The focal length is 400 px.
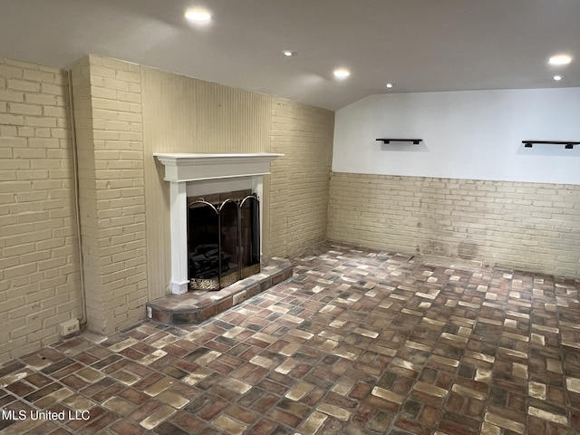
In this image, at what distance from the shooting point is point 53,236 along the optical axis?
2953 mm

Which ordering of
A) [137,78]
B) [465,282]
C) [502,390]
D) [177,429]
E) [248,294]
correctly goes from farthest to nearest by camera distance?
[465,282] → [248,294] → [137,78] → [502,390] → [177,429]

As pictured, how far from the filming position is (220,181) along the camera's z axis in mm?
4070

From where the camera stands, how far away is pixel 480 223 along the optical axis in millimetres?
5578

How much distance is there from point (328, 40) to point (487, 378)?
2787mm

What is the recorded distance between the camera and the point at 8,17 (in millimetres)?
2209

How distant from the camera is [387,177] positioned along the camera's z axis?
612 centimetres

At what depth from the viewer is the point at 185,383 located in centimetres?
261

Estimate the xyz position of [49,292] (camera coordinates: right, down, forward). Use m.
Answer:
(-1.81, 0.56, 2.98)

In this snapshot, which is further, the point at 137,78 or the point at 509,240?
the point at 509,240

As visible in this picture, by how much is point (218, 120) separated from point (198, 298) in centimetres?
181

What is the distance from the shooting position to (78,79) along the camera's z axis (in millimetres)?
2902

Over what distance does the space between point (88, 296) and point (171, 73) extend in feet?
6.61

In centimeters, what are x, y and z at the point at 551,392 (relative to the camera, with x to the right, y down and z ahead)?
(175, 117, 265)

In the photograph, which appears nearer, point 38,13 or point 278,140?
point 38,13

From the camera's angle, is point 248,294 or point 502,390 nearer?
point 502,390

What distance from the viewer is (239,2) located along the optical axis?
7.75 ft

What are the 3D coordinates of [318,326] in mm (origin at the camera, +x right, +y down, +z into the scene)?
(253, 968, 3510)

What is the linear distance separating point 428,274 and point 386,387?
9.09 ft

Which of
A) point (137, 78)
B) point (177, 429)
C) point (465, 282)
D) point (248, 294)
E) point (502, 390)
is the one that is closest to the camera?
point (177, 429)

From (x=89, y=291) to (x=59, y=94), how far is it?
5.00 ft

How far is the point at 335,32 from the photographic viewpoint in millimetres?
2938

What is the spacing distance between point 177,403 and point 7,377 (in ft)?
3.93
